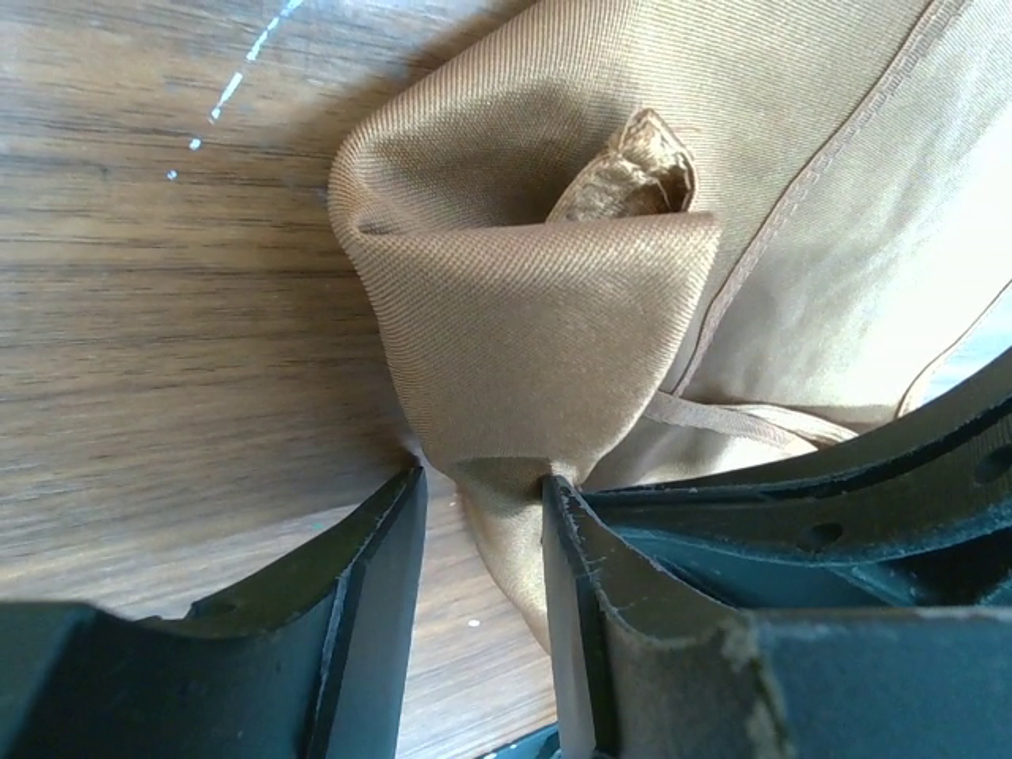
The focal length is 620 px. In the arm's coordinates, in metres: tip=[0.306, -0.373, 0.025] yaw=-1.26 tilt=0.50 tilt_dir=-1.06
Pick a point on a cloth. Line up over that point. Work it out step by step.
Cloth: at (658, 237)
Going straight down, the gripper lands at: (482, 486)
Error right in the image: about 0.015 m
Error up in the image: about 0.077 m
Image right, in the arm's axes = (cos(yaw), sin(yaw)) = (cos(-1.26), sin(-1.26)) = (0.306, -0.952)
Image up, in the arm's axes = (-sin(yaw), cos(yaw)) = (0.952, 0.306)
Move = error right * image right + error up * image up = 0.015 * (0.306, -0.952) + 0.077 * (0.952, 0.306) = (0.078, 0.009) m
New position = tip + move = (0.306, -0.373) + (0.078, 0.009) = (0.384, -0.364) m
Distance to move = sqrt(0.078^2 + 0.009^2) = 0.079 m
Lined up before moving (within 0.02 m)? 0.079 >= 0.02, so no
